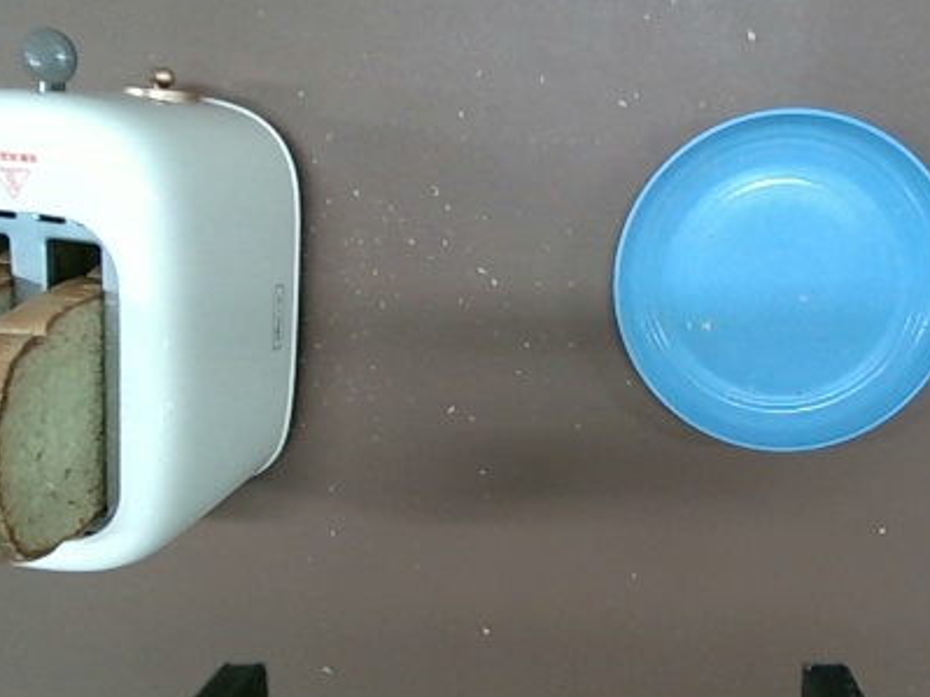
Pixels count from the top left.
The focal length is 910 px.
- Hey, if I nudge the gripper 28 cm forward, are the fingertips going to end up short of the slice? True or false?
- False.
- To place the blue plate @ (791, 259) at the slice, which direction across the image would it travel, left or right?
- Left.
- The slice is where the blue plate @ (791, 259) needs to go. Does it have to move closer to the camera or farther from the camera?
- Closer.
- To land on the slice, should the blue plate @ (791, 259) move up or down on screen?
- Down.
